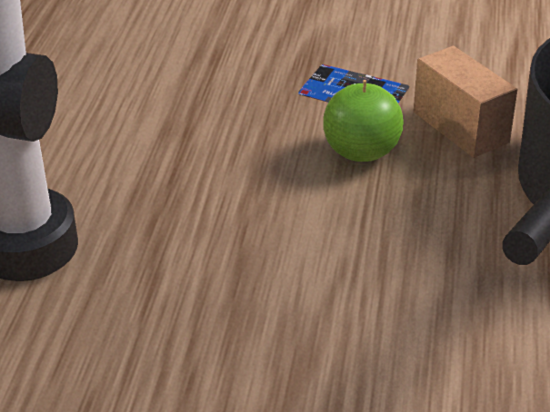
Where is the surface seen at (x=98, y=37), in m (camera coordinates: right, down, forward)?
(-0.168, -0.160, 1.079)

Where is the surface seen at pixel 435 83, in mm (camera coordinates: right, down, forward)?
(131, -100, 933)

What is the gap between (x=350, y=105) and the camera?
0.887m

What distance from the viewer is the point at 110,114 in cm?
97.8

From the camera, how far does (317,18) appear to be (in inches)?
43.42

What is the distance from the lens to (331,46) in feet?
3.484

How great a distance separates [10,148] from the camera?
2.484ft

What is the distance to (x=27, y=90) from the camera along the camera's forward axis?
2.386 ft

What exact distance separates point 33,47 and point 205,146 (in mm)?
233

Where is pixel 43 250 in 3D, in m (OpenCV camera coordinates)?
(-0.163, 0.031, 0.799)

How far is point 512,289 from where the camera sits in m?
0.803

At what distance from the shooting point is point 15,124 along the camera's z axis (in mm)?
728

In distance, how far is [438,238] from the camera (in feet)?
2.778
